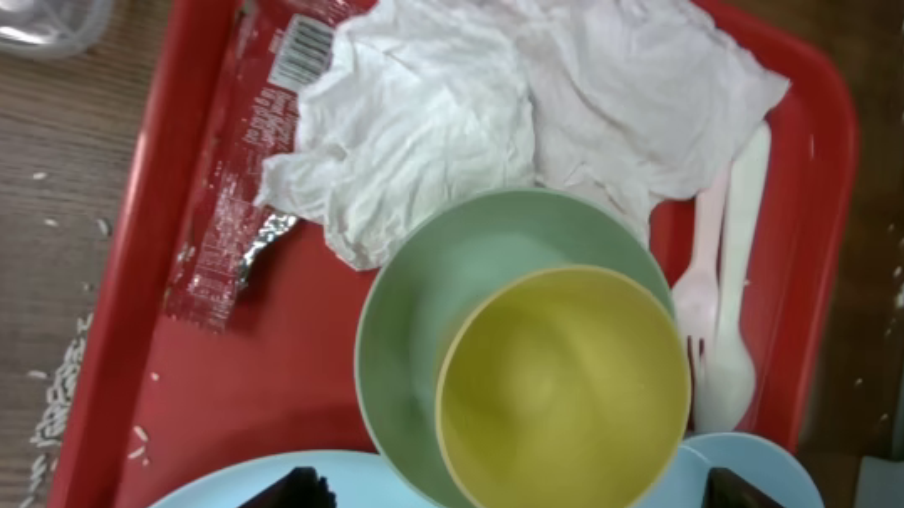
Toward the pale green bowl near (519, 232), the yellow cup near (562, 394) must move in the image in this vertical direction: up.
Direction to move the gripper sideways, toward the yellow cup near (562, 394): right.
